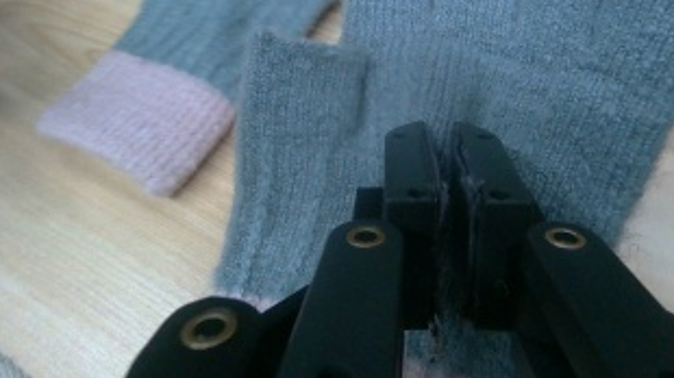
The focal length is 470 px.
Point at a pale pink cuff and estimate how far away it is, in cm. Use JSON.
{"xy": [142, 116], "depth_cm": 20.8}
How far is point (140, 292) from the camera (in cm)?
19.1
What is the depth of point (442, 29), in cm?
10.8
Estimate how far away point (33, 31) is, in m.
0.269
